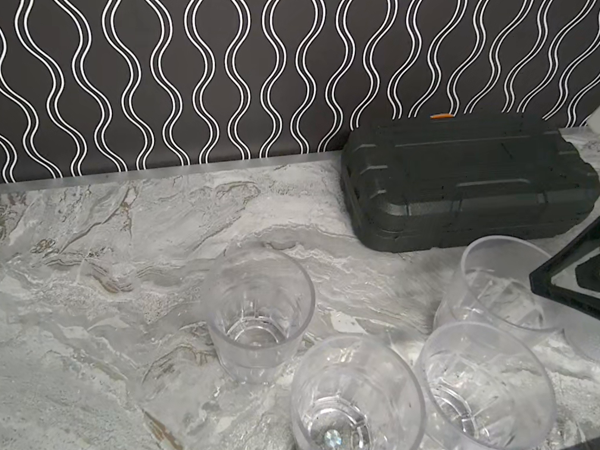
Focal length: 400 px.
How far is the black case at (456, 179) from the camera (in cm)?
40.8
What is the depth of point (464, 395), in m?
0.34
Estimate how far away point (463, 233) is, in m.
0.41
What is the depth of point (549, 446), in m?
0.32
